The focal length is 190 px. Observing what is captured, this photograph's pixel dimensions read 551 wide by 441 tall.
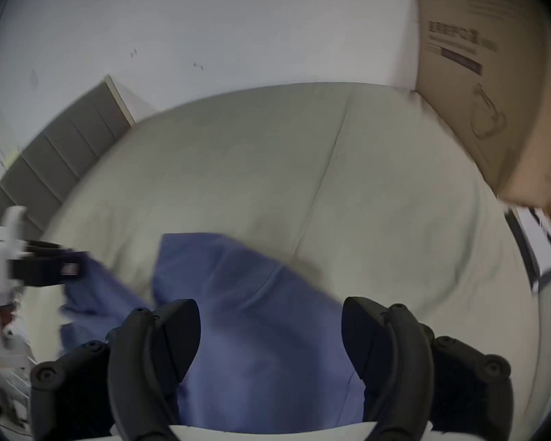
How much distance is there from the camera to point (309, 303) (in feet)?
0.630

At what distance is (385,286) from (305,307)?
0.094 metres

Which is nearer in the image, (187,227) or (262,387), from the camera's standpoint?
(262,387)

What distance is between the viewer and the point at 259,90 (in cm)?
64.8

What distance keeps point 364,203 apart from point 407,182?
9.8 centimetres

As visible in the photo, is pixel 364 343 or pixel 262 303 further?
pixel 262 303

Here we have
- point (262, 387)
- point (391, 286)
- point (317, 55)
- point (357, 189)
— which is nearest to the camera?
point (262, 387)

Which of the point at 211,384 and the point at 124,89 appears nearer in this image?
the point at 211,384

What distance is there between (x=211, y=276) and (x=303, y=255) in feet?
0.374

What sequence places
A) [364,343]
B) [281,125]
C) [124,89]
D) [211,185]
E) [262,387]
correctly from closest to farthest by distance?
[364,343] < [262,387] < [211,185] < [281,125] < [124,89]

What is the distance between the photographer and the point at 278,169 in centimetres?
33.2

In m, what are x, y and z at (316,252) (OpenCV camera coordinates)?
(0.050, 0.039, 0.231)

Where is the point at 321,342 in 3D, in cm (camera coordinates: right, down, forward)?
(4.7, 12.2, 16.8)

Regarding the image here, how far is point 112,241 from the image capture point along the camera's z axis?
0.301 m

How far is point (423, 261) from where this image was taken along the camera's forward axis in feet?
0.644

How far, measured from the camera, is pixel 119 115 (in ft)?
2.539

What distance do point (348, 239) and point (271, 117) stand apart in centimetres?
38.8

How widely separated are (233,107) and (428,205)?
24.22 inches

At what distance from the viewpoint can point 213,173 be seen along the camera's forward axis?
14.07 inches

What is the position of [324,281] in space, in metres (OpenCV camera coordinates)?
(0.056, 0.069, 0.208)

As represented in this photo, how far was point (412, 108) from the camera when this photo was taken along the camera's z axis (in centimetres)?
42.6

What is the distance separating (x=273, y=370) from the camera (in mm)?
156

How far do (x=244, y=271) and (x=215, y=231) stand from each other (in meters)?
0.086
